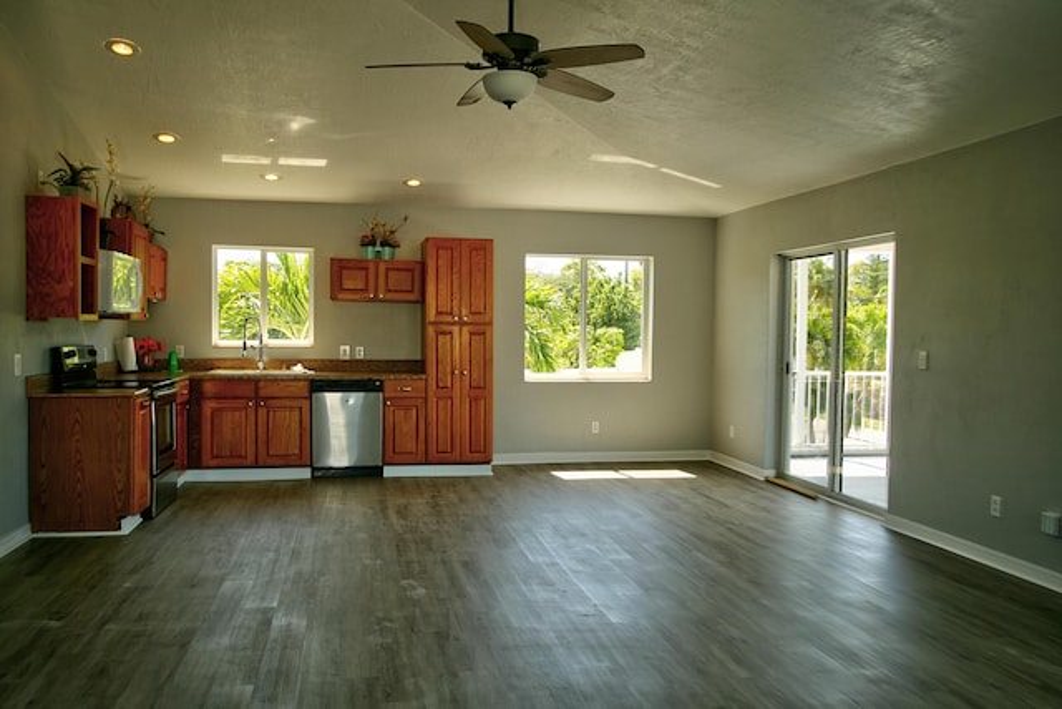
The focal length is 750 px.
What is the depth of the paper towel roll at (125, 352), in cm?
648.4
